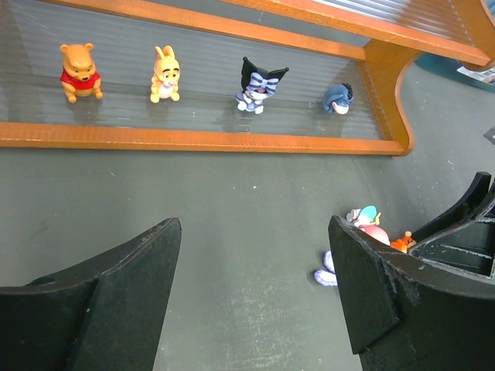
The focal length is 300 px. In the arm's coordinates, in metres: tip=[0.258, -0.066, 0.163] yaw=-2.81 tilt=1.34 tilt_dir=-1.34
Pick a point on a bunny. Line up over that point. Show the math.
Bunny: at (167, 73)
Going straight down, the gripper lands at: (192, 274)
Offset right in the picture ≈ -0.050 m
Offset up in the picture ≈ 0.167 m
Picture right, in the arm's axes = (cos(yaw), sin(yaw)) = (cos(-2.81), sin(-2.81)) = (-0.946, -0.326)
Picture up, in the arm's axes = (-sin(yaw), cos(yaw)) = (0.326, -0.946)
Move = offset right × picture right + offset up × picture up = -0.050 × (-0.946, -0.326) + 0.167 × (0.326, -0.946) = (0.102, -0.142) m
Goal = tip + move = (0.258, -0.066) + (0.102, -0.142) = (0.360, -0.208) m
Distance to move = √(0.102² + (-0.142)²) = 0.175 m
Lined up before the move (within 0.02 m)? 0.175 ≥ 0.02, so no
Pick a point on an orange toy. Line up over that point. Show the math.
Orange toy: at (80, 79)
Going straight down, the gripper lands at: (192, 274)
Offset right in the picture ≈ -0.119 m
Offset up in the picture ≈ 0.143 m
Picture right, in the arm's axes = (cos(yaw), sin(yaw)) = (cos(-2.81), sin(-2.81)) = (-0.946, -0.326)
Picture up, in the arm's axes = (-sin(yaw), cos(yaw)) = (0.326, -0.946)
Move = offset right × picture right + offset up × picture up = -0.119 × (-0.946, -0.326) + 0.143 × (0.326, -0.946) = (0.159, -0.096) m
Goal = tip + move = (0.258, -0.066) + (0.159, -0.096) = (0.417, -0.162) m
Distance to move = √(0.159² + (-0.096)²) = 0.186 m
Lined up before the move (within 0.02 m)? 0.186 ≥ 0.02, so no
